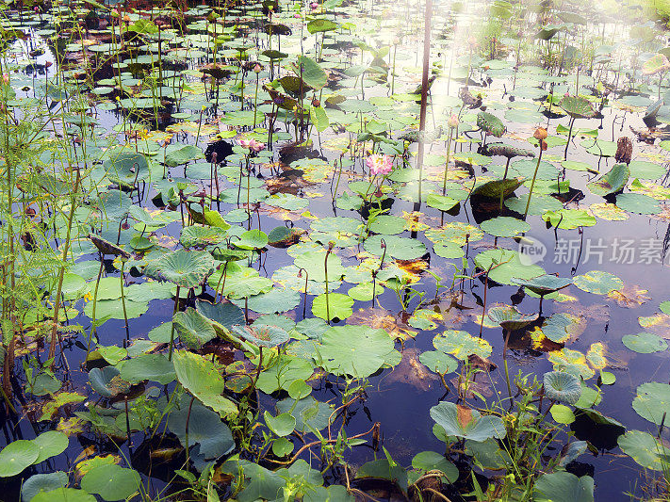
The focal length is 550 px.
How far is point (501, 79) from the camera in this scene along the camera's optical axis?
6013 millimetres

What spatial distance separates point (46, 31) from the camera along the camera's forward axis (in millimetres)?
7198

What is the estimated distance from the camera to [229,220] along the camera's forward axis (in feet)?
10.3

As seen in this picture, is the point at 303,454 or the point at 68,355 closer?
the point at 303,454

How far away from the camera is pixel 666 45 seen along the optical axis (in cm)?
656

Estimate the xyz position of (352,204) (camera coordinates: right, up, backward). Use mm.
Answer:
(110, 283, -3369)

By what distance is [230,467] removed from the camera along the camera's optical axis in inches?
67.8

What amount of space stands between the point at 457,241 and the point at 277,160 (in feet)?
5.29

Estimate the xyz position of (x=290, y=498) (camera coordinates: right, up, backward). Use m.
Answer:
(-0.13, -0.70, -1.57)

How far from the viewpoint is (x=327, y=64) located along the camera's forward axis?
6.17 metres

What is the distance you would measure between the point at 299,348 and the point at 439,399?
0.59 metres

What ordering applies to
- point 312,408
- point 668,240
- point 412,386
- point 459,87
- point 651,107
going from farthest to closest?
point 459,87 → point 651,107 → point 668,240 → point 412,386 → point 312,408

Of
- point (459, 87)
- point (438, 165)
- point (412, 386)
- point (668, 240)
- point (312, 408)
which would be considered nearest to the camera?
point (312, 408)

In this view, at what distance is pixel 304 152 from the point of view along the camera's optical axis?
4.22 meters

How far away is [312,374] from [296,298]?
48cm

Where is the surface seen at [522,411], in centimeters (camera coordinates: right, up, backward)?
(64, -55, -186)

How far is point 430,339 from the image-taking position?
7.71 ft

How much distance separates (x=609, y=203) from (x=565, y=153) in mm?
825

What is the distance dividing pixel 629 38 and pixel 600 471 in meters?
7.20

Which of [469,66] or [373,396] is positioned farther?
[469,66]

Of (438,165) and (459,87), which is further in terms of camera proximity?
(459,87)

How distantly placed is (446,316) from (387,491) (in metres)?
0.95

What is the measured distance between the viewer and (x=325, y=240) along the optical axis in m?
3.00
